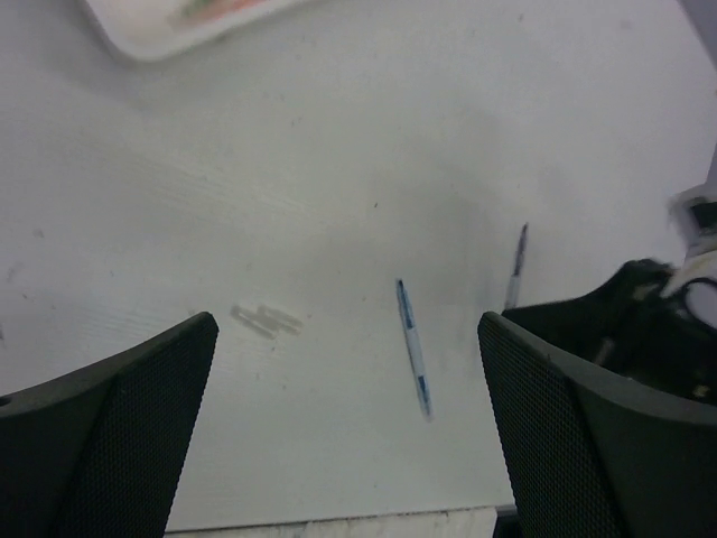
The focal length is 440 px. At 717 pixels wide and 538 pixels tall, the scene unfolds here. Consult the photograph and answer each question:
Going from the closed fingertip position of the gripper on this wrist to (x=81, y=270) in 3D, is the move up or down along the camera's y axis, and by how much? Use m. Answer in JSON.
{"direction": "up", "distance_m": 0.025}

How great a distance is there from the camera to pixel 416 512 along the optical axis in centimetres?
42.3

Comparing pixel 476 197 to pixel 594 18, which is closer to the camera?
pixel 476 197

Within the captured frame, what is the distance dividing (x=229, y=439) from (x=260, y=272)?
4.70 inches

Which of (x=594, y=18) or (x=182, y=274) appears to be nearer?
(x=182, y=274)

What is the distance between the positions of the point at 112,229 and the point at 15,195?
46 mm

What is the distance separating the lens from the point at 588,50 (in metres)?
0.47

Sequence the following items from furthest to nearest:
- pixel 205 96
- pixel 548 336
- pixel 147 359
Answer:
pixel 548 336 > pixel 205 96 > pixel 147 359

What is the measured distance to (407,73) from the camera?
0.34 meters

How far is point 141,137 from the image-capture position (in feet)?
0.81

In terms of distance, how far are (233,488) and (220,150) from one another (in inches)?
9.22

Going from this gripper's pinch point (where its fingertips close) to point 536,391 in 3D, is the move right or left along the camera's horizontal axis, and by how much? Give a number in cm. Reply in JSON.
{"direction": "right", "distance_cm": 4.9}

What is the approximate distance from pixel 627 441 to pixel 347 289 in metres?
0.28

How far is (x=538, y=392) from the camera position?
102 mm

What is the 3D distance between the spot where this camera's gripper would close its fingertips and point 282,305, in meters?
0.17

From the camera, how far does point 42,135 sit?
0.728ft

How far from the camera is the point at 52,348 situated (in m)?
0.24

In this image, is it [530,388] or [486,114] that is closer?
[530,388]

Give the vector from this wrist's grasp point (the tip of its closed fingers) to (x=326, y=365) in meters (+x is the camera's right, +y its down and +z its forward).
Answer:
(-0.022, 0.048, 0.192)

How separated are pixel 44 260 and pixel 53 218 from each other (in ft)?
0.08

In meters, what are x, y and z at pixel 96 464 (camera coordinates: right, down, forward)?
(-0.053, 0.038, 0.085)

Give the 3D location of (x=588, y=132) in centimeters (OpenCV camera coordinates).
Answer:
(25.5, -15.9, 49.4)

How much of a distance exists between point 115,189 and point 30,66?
0.07 m

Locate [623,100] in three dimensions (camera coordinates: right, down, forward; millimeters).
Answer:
(314, -209, 525)

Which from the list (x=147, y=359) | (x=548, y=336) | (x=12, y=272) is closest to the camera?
(x=147, y=359)

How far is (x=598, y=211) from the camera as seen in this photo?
52.9 centimetres

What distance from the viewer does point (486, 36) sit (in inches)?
15.12
